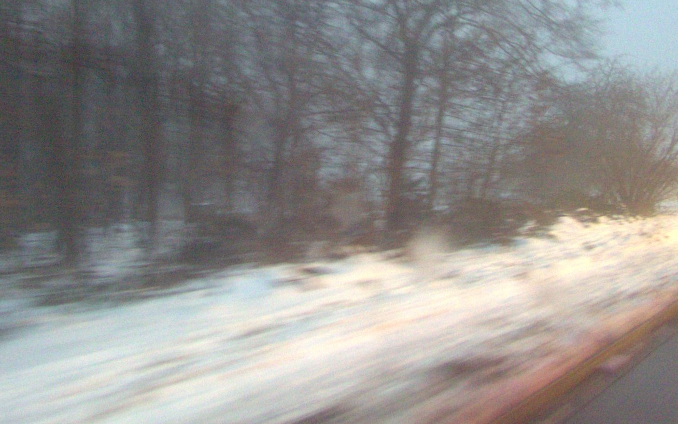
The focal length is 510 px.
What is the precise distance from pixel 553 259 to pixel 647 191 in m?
14.0

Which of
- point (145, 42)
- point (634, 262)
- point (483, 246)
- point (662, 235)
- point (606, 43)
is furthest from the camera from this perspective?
point (606, 43)

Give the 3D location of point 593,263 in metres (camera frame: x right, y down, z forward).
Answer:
(3.78, 0.71, 8.28)

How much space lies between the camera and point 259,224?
23.8 ft

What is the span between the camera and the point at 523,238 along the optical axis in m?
10.2

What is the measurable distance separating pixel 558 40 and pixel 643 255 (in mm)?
8991

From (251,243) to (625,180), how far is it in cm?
1800

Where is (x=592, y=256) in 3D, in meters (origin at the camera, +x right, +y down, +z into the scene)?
(3.91, 0.64, 8.60)

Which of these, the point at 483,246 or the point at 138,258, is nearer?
the point at 483,246

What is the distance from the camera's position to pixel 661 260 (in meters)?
8.95

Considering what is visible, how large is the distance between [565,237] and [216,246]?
6.79m

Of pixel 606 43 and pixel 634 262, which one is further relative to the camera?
pixel 606 43

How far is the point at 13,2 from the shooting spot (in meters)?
2.86

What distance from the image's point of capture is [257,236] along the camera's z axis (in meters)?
7.45

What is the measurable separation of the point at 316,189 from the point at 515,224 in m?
5.80

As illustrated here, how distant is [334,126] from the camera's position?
7.54m

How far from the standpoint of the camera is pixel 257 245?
721cm

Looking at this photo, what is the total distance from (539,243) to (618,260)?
4.36ft

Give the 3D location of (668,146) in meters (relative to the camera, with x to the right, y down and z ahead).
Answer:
(10.22, -2.01, 17.21)

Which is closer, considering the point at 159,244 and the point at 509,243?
the point at 159,244

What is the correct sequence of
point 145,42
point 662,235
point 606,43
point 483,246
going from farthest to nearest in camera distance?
point 606,43 > point 662,235 > point 483,246 > point 145,42

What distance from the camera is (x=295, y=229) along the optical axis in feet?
23.0

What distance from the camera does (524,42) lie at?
1490 cm
